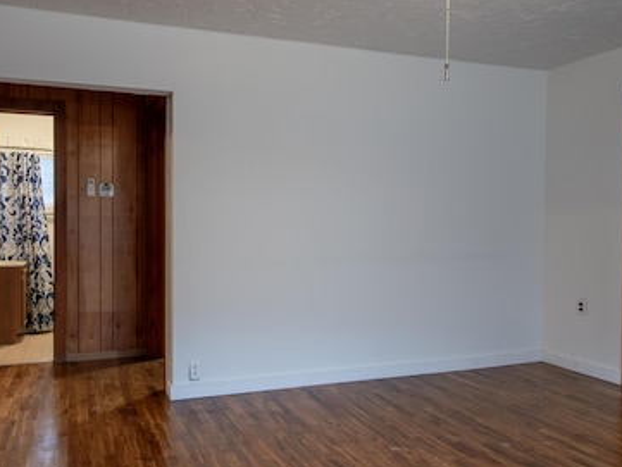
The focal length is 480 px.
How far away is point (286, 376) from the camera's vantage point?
3624 millimetres

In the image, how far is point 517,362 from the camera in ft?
15.0

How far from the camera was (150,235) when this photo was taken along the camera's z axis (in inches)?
169

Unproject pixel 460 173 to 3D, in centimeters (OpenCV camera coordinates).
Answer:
(121, -52, 427)

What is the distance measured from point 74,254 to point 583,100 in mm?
4517

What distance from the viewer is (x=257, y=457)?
2593mm

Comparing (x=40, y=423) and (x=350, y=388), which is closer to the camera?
(x=40, y=423)

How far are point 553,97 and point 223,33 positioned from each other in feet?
9.93

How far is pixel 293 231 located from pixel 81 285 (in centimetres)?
201

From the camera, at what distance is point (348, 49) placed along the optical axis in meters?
3.72

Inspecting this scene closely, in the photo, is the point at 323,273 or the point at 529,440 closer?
the point at 529,440

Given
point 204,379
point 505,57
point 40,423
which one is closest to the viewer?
point 40,423

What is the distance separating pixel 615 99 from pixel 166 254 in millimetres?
3668

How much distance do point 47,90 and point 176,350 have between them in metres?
2.44

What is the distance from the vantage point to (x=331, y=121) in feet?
12.1

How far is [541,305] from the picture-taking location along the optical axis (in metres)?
4.72

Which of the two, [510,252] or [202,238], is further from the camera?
[510,252]

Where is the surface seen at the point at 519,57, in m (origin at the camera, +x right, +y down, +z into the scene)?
(1.64, -1.44, 4.17)

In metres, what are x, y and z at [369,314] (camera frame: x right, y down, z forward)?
(0.42, 0.63, 3.93)

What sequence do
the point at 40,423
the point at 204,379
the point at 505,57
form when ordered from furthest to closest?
the point at 505,57
the point at 204,379
the point at 40,423

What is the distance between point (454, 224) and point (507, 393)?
1.33 metres

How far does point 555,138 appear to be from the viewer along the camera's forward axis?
15.1 feet

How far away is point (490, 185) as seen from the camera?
441 centimetres
